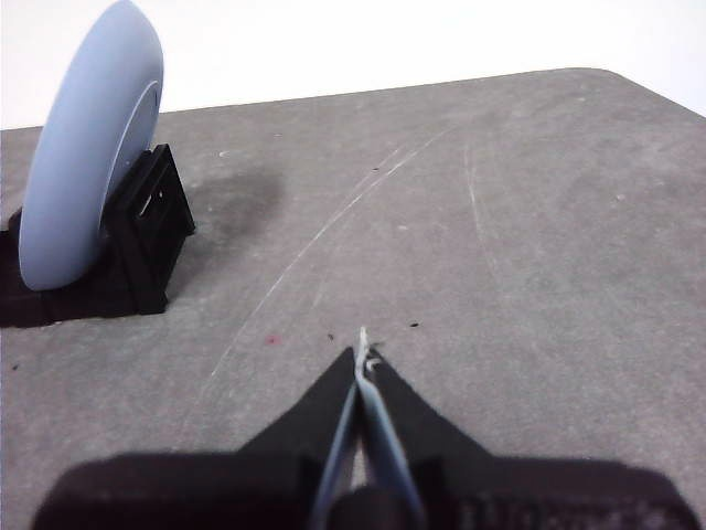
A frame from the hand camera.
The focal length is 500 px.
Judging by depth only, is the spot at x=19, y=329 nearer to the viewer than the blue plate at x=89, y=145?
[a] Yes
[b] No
[b]
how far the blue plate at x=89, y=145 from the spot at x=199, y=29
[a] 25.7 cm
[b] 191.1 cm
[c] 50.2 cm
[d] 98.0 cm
[c]
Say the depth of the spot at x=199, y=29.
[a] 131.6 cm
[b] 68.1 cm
[b]
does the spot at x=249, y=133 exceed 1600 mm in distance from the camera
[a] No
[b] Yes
[a]
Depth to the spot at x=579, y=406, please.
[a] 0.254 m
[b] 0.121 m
[a]
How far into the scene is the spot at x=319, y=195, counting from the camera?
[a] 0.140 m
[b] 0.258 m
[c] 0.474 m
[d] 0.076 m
[c]
